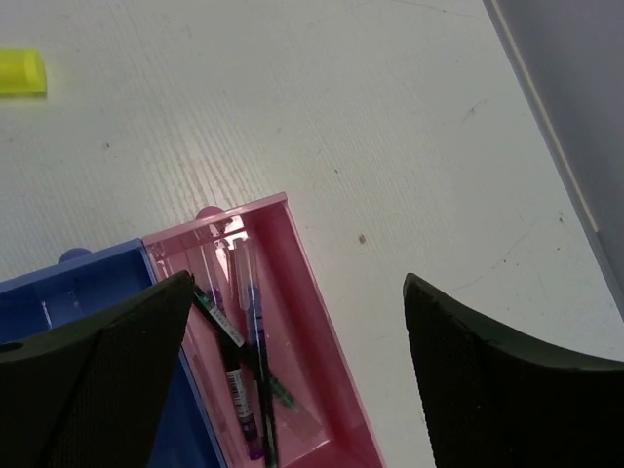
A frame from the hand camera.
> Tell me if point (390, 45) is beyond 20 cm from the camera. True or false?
true
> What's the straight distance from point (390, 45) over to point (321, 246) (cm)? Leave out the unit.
18.3
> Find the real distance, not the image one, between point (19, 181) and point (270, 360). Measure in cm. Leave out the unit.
19.2
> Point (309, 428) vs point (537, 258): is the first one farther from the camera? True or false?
false
